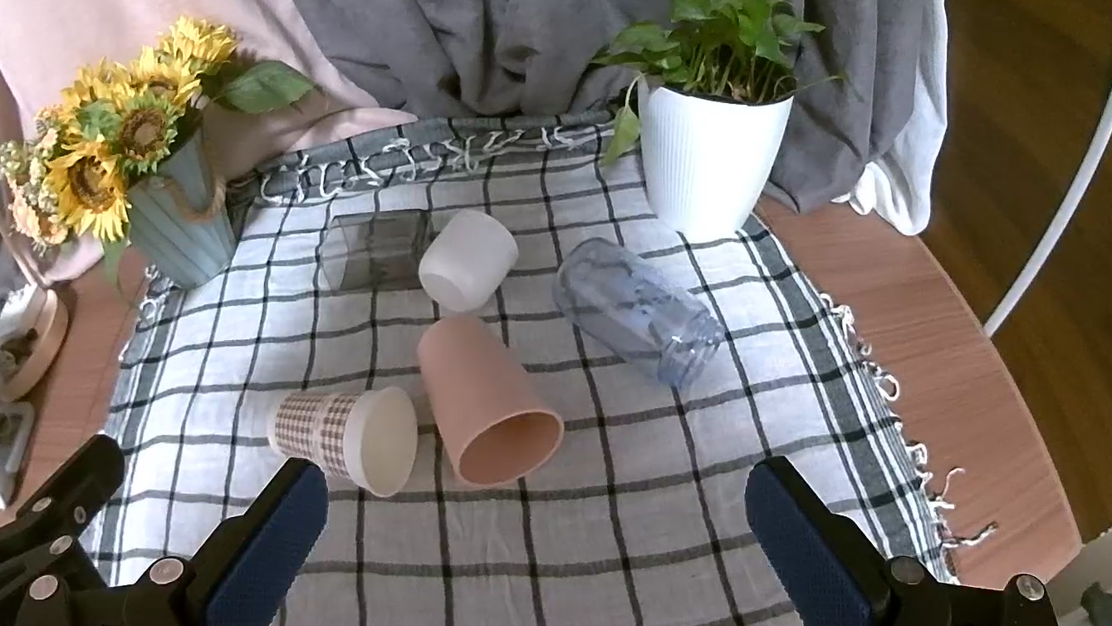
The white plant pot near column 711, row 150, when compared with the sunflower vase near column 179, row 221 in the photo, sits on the right.
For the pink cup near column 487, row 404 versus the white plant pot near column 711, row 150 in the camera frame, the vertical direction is down.
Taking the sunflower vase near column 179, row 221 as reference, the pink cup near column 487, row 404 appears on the right side in the photo.
